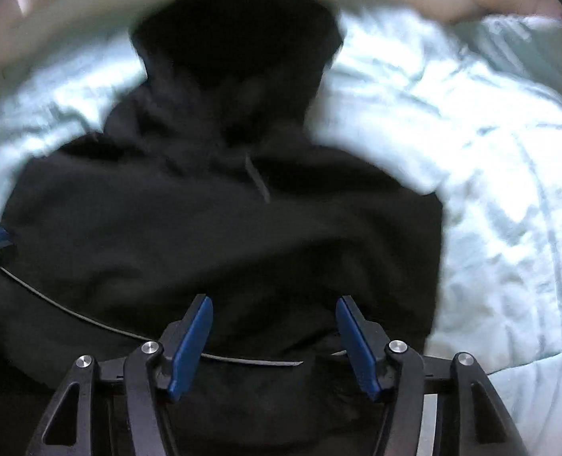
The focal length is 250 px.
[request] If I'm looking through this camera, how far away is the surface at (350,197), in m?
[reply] 0.188 metres
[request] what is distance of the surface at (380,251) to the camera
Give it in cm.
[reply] 16.9 centimetres
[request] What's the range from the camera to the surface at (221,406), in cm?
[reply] 12.7 centimetres
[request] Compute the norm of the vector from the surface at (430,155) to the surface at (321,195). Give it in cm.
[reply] 14.1 centimetres
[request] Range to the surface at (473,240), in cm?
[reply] 18.4 centimetres
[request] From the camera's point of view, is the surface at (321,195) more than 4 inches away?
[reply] Yep
